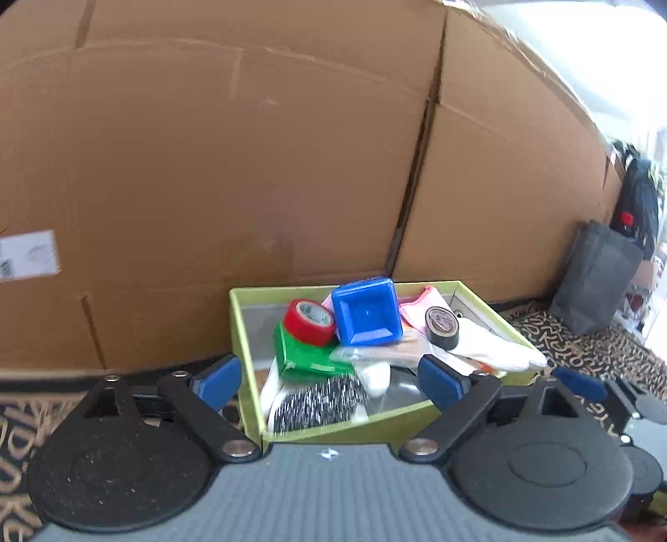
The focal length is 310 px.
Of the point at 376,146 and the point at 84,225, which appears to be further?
the point at 376,146

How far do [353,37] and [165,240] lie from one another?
262 mm

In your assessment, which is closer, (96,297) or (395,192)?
(96,297)

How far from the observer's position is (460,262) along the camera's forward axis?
0.44 m

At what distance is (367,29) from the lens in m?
0.23

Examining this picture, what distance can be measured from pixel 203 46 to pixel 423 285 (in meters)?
0.36

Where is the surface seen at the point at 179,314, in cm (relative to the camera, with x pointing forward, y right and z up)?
(29.1, -15.5, -3.4)

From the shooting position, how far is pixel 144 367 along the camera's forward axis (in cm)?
29.6

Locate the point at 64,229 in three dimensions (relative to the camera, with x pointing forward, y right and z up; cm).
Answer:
(19.6, -23.4, 4.6)

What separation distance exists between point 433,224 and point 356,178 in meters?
0.13

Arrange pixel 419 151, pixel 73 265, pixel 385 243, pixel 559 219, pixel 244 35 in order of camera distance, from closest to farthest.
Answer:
pixel 244 35 → pixel 73 265 → pixel 419 151 → pixel 385 243 → pixel 559 219

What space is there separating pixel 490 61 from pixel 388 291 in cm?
34.6

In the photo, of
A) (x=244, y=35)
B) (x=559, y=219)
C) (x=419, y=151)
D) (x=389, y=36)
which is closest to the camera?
(x=244, y=35)

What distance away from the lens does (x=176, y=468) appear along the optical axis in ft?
0.16

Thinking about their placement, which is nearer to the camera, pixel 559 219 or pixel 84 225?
pixel 84 225

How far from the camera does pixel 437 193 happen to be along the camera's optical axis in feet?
1.19

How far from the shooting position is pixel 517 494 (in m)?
0.04

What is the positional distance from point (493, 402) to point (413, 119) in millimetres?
311

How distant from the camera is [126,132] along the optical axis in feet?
0.62

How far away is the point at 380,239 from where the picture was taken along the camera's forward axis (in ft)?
1.19

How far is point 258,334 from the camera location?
0.31 m

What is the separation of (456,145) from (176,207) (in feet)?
1.06

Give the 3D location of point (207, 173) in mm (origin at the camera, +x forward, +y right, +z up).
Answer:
(242, -105, 94)
